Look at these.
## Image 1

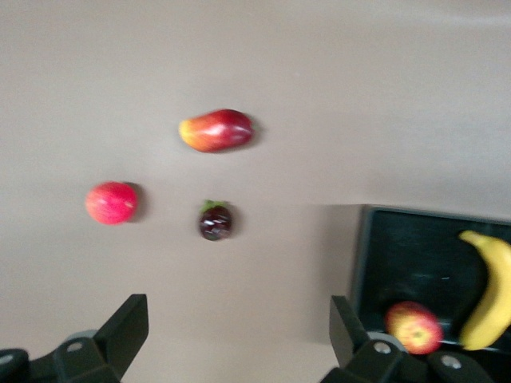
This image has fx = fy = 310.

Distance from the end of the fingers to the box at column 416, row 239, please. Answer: About 0.437 m.
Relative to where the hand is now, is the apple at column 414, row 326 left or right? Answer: Hmm, right.
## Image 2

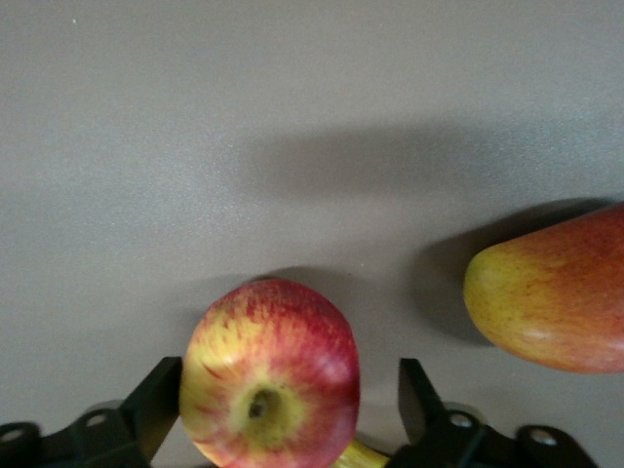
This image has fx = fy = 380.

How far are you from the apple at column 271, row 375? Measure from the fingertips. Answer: Looks like 0.039 m.
